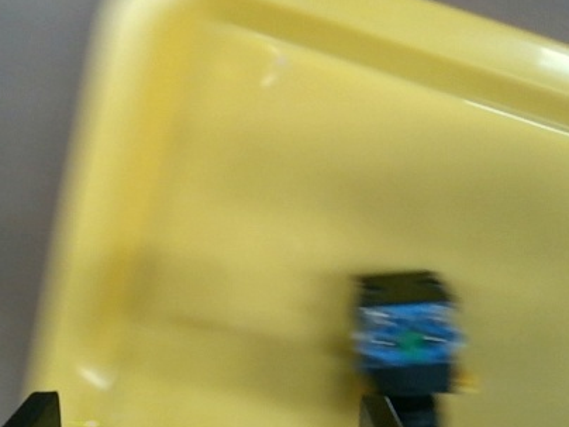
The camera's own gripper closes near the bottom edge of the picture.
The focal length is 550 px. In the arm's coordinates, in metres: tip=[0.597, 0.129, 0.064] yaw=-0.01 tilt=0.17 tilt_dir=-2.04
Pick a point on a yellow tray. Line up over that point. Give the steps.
Yellow tray: pixel (219, 126)
Going straight down, the gripper lands at: (236, 313)
Error right in the image ~ -0.004 m
Error up in the image ~ 0.078 m
Image right, in the arm's axes = (cos(yaw), sin(yaw)) = (cos(-0.01), sin(-0.01)) = (1.000, -0.010)
Image up, in the arm's axes = (-sin(yaw), cos(yaw)) = (0.010, 1.000)
Move = error right * image right + error up * image up = -0.004 * (1.000, -0.010) + 0.078 * (0.010, 1.000) = (-0.003, 0.078) m
Target = tip + move = (0.597, 0.129) + (-0.003, 0.078) = (0.594, 0.207) m
Distance to move = sqrt((-0.003)**2 + 0.078**2) = 0.078 m
Lined up before moving (within 0.02 m)? 0.078 >= 0.02, so no
